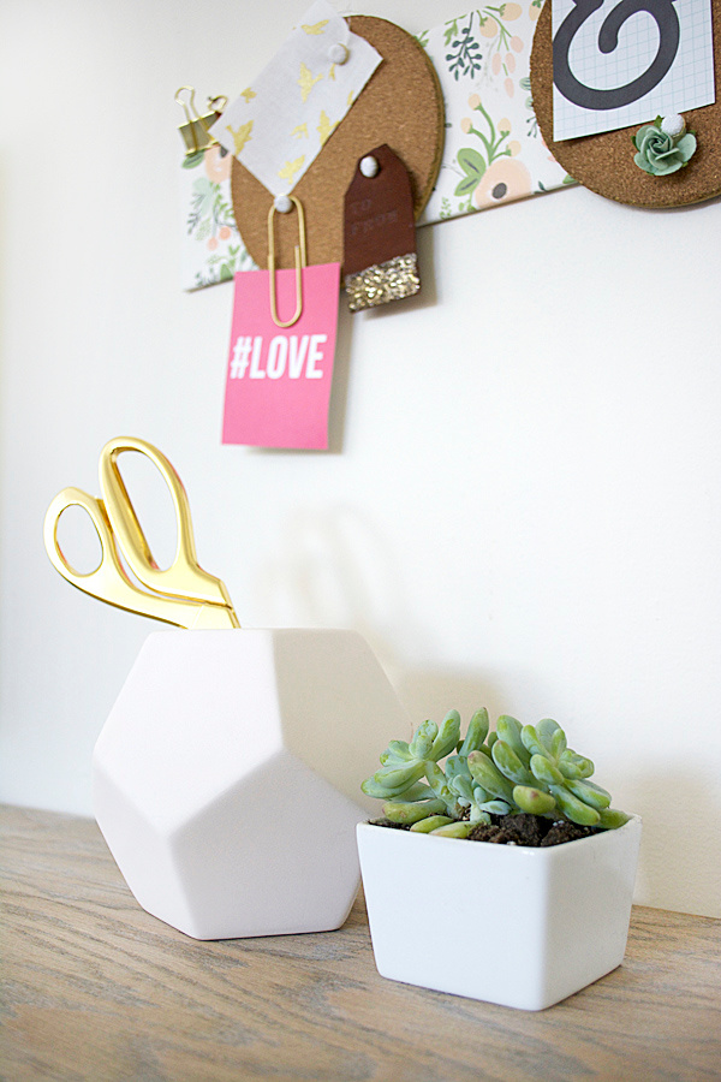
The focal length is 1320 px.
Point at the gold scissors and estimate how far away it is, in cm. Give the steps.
Position in the image: (127, 537)
Edges: (79, 489), (207, 626)
Span in pixels = sqrt((207 - 79)^2 + (626 - 489)^2) = 187 px
Real span ≈ 8.6 cm
Depth = focal length * real span / span in pixels = 1320 * 8.6 / 187 = 60.7 cm
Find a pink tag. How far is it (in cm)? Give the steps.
Position in the image: (282, 360)
Edges: (268, 446), (292, 271)
Span in pixels = sqrt((292 - 268)^2 + (446 - 271)^2) = 177 px
Real span ≈ 9.1 cm
Depth = focal length * real span / span in pixels = 1320 * 9.1 / 177 = 67.9 cm
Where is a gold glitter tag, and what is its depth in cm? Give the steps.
Position in the image: (380, 232)
Edges: (374, 307), (383, 144)
Span in pixels = sqrt((383 - 374)^2 + (307 - 144)^2) = 163 px
Real span ≈ 7.9 cm
Depth = focal length * real span / span in pixels = 1320 * 7.9 / 163 = 64.0 cm
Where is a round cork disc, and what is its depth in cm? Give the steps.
Position in the image: (361, 131)
Edges: (257, 263), (430, 64)
Span in pixels = sqrt((430 - 257)^2 + (263 - 64)^2) = 264 px
Real span ≈ 13.1 cm
Depth = focal length * real span / span in pixels = 1320 * 13.1 / 264 = 65.5 cm
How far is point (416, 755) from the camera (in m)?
0.508
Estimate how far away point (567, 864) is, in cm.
46.6
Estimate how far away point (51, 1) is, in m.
0.829
